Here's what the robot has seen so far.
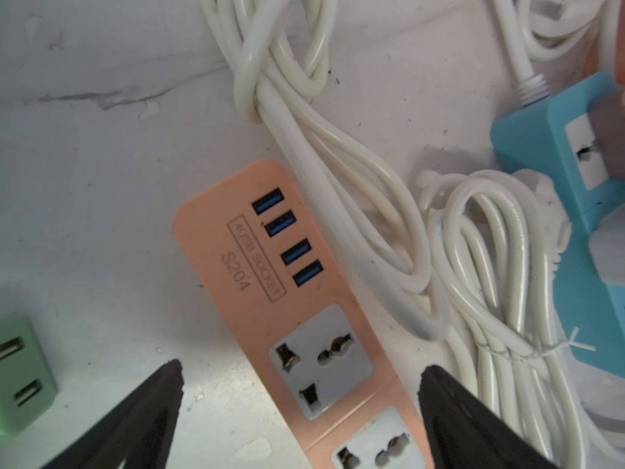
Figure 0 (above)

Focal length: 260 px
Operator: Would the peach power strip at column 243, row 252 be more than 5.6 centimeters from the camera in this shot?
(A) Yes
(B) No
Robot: A
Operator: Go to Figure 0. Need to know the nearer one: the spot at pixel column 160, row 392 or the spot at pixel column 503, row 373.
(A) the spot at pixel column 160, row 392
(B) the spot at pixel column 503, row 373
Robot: A
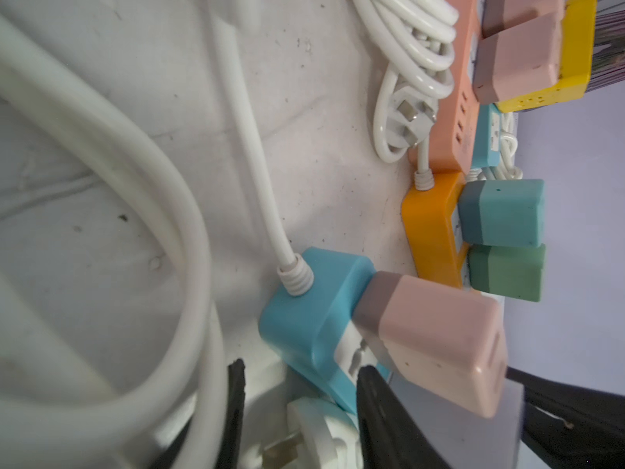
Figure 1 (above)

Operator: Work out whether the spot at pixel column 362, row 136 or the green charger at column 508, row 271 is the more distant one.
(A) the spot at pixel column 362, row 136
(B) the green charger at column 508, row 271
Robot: B
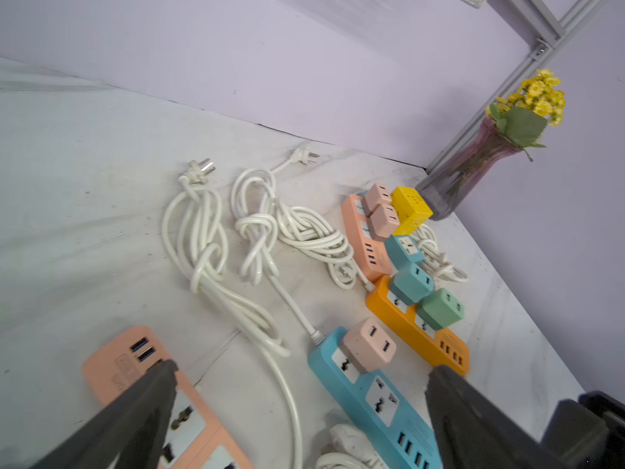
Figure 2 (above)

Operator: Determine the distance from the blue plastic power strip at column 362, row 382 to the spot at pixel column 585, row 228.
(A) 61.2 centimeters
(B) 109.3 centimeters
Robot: A
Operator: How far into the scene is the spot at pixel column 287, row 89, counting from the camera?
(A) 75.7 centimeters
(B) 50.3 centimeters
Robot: B
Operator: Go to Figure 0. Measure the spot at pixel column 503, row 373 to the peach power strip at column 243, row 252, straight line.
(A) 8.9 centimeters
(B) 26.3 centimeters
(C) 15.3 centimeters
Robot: C
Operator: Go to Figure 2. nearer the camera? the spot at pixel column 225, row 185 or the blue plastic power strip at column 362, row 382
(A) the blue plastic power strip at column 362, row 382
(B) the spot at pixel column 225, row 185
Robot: A
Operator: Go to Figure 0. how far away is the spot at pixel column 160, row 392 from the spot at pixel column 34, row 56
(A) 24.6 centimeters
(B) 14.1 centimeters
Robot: B
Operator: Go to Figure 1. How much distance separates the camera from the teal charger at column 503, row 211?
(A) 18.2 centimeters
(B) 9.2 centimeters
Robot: A
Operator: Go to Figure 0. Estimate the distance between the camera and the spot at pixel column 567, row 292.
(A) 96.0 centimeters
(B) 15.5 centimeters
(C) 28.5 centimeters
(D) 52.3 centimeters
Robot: B
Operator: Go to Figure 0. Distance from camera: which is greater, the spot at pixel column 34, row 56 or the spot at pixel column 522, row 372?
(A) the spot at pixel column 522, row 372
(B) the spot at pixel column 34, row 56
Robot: A
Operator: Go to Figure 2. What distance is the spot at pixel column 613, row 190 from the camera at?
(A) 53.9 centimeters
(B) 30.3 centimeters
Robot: A
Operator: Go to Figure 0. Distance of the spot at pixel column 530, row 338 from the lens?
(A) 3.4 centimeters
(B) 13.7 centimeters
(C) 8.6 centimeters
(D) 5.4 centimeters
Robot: B
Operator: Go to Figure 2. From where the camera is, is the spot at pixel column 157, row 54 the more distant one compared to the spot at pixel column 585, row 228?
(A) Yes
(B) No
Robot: B
